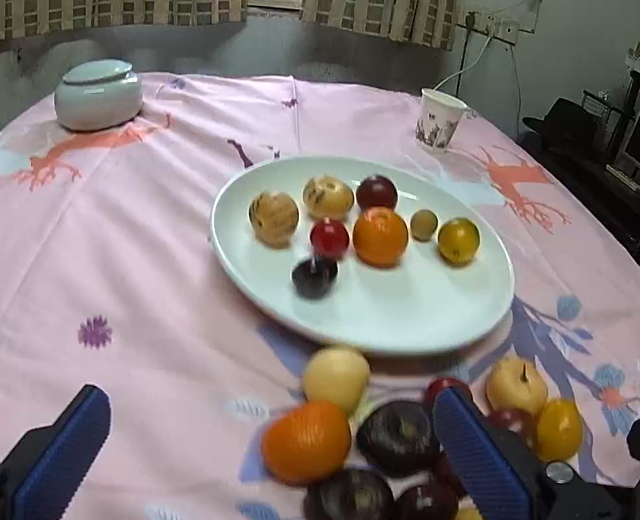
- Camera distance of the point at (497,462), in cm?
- 7.6 cm.
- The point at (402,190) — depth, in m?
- 0.415 m.
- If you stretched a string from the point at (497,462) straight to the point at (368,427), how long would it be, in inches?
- 5.1 in.
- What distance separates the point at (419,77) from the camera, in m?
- 1.219 m.
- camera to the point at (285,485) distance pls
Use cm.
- 18.1 cm.
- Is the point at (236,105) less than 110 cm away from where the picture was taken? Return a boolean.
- True
